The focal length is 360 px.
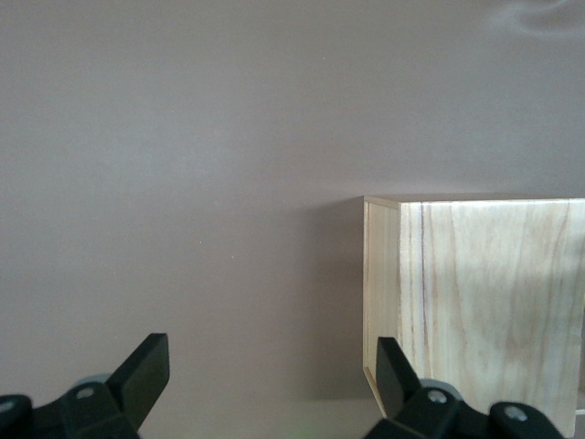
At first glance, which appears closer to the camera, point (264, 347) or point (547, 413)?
point (547, 413)

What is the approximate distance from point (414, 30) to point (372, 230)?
1.217 feet

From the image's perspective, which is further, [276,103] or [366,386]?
[366,386]

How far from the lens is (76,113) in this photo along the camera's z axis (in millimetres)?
633

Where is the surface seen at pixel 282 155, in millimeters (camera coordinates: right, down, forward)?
(-23, -126, 653)

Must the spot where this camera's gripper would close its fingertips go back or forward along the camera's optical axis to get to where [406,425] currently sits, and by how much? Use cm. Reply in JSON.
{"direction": "back", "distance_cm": 7.9}

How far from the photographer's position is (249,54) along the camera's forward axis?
631 mm

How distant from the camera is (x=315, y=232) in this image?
2.204 ft

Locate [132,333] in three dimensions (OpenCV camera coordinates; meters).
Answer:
(-0.316, 0.213, 0.682)

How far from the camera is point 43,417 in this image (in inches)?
3.97

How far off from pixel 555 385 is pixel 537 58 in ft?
1.840

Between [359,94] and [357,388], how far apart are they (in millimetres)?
570

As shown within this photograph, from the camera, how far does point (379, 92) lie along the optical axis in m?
0.646

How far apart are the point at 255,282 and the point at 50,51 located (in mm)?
550

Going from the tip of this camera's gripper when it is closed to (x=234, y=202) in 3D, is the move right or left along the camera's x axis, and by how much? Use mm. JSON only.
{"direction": "left", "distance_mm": 103}

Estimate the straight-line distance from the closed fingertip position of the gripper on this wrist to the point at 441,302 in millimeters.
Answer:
373

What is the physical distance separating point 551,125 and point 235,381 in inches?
30.85

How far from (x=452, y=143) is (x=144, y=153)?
0.569m

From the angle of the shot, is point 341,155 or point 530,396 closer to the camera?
point 530,396

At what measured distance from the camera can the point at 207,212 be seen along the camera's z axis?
661 mm

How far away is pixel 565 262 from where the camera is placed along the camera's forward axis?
47.3cm

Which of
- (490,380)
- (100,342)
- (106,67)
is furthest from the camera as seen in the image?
(100,342)

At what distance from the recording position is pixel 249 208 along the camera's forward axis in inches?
26.08

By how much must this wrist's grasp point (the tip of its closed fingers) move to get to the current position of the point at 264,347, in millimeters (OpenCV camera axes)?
(-50, 182, 530)

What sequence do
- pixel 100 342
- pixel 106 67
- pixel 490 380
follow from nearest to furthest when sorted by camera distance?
pixel 490 380
pixel 106 67
pixel 100 342

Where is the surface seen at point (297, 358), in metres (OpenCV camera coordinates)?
(0.004, 0.268, 0.699)

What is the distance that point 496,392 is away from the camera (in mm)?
493
